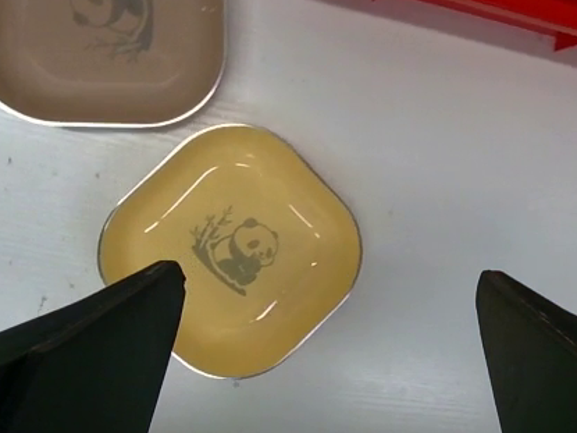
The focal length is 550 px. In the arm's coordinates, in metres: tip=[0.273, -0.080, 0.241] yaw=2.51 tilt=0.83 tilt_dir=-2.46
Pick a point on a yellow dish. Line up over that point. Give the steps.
Yellow dish: at (263, 241)
Going straight down, the gripper lands at: (252, 210)
Error right in the image: about 0.008 m
Error up in the image: about -0.021 m
Image right, in the arm's axes = (cos(yaw), sin(yaw)) = (cos(2.51), sin(2.51)) = (-0.807, 0.590)
Image up, in the arm's axes = (-sin(yaw), cos(yaw)) = (-0.590, -0.807)
Move = error right * image right + error up * image up = 0.008 * (-0.807, 0.590) + (-0.021) * (-0.590, -0.807) = (0.006, 0.022) m
New position = tip + move = (0.273, -0.080) + (0.006, 0.022) = (0.279, -0.058) m
Length of the move = sqrt(0.006^2 + 0.022^2) = 0.023 m
Lined up before the move (within 0.02 m)? 0.023 >= 0.02, so no
